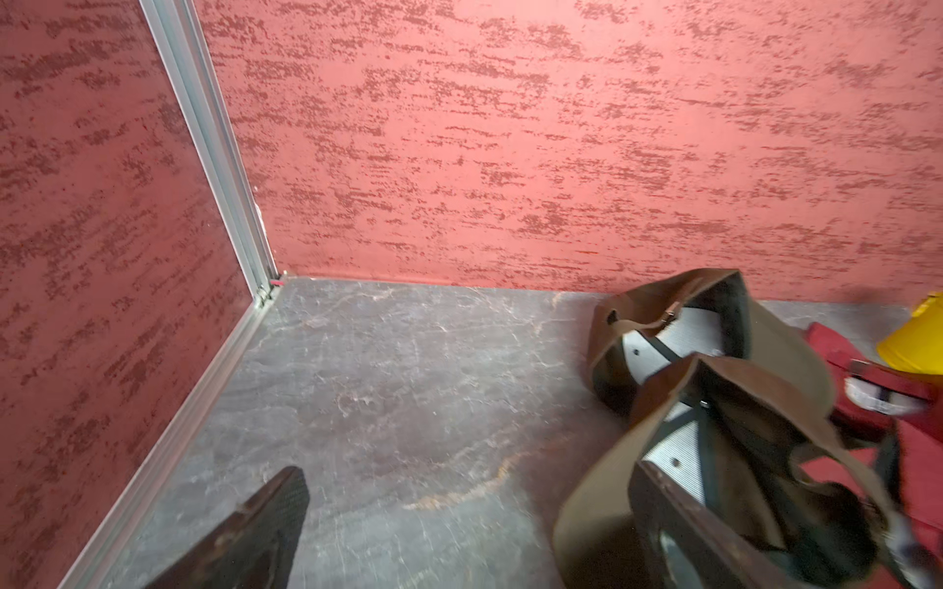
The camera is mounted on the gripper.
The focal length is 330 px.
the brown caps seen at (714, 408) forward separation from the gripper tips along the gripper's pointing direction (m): 0.191
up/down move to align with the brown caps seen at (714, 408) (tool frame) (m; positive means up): -0.165
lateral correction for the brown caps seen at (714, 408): right
